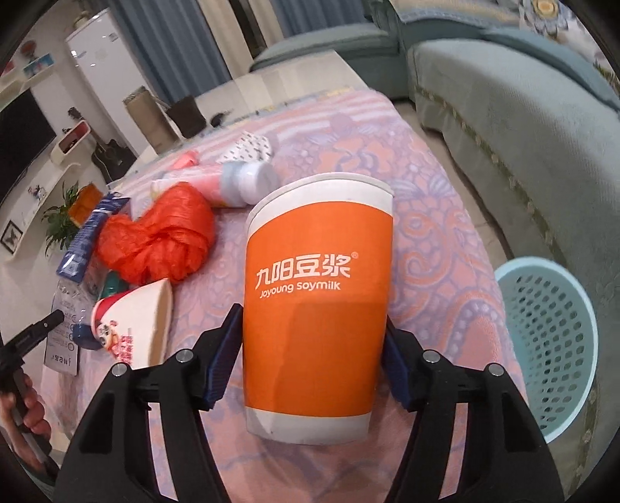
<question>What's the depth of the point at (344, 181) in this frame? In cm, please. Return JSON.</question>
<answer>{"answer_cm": 9.7}</answer>
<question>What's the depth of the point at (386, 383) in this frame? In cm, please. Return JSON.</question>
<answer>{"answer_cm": 10.7}</answer>
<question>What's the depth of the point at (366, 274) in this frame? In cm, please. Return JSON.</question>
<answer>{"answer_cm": 9.0}</answer>
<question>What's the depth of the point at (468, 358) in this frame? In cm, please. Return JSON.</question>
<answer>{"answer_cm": 9.8}</answer>
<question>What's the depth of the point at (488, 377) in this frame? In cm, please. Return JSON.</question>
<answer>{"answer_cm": 5.7}</answer>
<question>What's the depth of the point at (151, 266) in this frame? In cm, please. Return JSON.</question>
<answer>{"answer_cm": 17.4}</answer>
